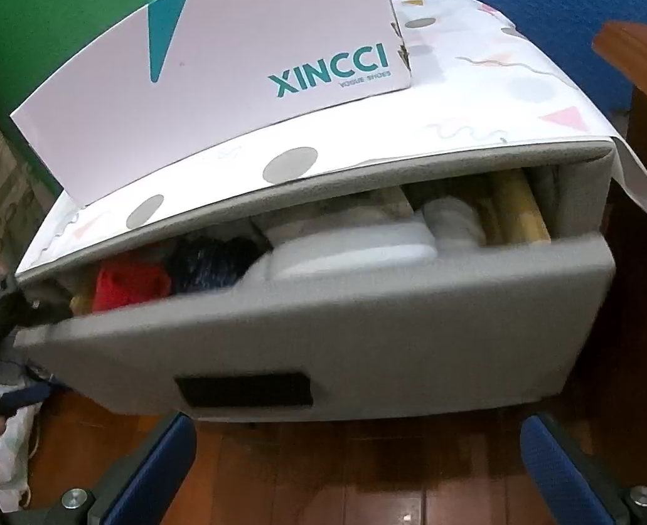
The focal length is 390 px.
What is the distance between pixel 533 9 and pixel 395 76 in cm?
41.9

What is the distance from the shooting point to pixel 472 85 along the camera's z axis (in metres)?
0.21

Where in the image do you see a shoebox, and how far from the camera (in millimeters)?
(209,81), 227 millimeters

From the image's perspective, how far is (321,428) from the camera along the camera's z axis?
0.56m

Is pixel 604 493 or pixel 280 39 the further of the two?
pixel 280 39

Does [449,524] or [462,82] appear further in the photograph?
[449,524]

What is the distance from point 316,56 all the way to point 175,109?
0.10m

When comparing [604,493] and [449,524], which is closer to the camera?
[604,493]

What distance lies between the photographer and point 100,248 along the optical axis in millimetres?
235

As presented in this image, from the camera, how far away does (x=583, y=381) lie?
0.45m

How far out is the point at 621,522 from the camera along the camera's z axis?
0.05m

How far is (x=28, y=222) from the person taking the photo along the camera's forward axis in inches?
24.54

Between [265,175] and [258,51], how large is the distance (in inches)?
3.35

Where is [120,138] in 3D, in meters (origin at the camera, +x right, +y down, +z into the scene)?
(-0.149, -0.094, 0.247)

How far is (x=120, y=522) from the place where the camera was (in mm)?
62

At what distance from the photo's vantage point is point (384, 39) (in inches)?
7.96

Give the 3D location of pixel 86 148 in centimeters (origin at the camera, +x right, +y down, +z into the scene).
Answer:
(-18.2, -9.2, 24.9)

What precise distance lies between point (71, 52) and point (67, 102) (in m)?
0.50
